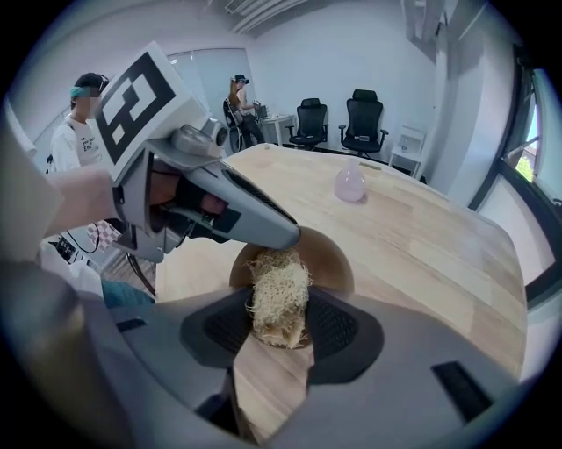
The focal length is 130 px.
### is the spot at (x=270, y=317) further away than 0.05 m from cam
yes

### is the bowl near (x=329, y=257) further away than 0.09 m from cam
yes

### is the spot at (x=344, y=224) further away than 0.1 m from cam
yes

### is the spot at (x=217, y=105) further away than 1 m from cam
yes

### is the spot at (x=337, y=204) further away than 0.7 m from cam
no

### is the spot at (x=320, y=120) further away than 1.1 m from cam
yes

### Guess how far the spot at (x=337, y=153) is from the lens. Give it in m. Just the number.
2.115

